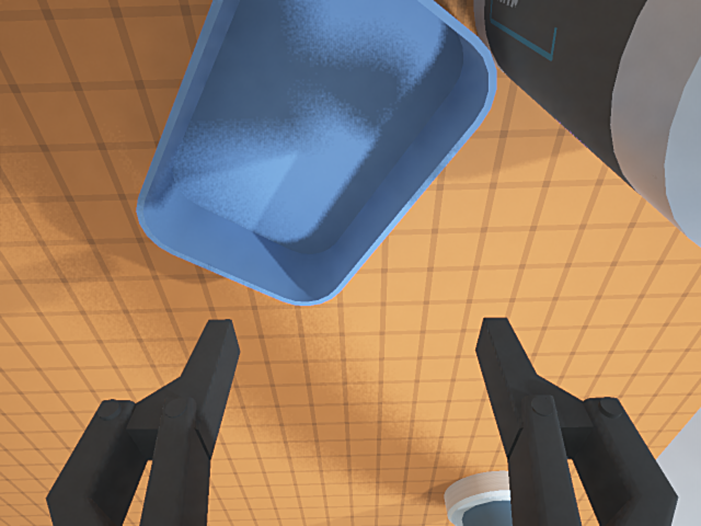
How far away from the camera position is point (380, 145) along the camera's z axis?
187mm

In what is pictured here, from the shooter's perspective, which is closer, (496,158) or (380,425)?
(496,158)

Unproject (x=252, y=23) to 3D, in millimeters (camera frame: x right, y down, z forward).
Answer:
(-36, -89, 157)

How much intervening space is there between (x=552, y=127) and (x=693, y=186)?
135mm

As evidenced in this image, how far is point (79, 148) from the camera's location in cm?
18.9

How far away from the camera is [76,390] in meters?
0.300

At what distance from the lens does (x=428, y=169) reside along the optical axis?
0.160 metres

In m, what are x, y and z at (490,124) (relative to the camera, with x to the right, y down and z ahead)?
(0.061, -0.061, 0.185)

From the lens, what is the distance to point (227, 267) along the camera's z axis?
0.612 ft

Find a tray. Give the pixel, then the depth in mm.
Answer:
(310, 136), 184 mm

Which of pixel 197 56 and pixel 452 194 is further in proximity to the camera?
pixel 452 194

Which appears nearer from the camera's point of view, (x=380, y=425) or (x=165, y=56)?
(x=165, y=56)

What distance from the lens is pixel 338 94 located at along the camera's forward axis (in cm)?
17.4

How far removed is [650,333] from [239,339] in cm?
26.4

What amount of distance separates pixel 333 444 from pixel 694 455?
1.325 m

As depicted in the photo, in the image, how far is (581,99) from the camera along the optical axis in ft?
0.294

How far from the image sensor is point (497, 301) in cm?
25.2

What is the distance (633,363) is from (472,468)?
0.557 feet
